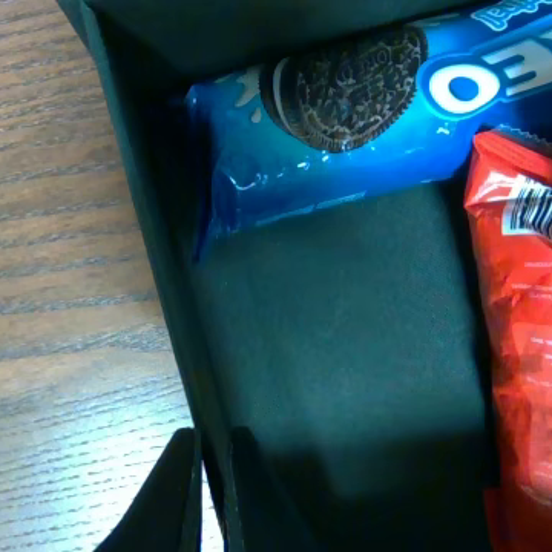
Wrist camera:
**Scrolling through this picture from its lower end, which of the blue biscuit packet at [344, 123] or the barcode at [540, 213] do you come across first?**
The barcode

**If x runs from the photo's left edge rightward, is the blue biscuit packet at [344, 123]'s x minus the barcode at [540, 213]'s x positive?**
No

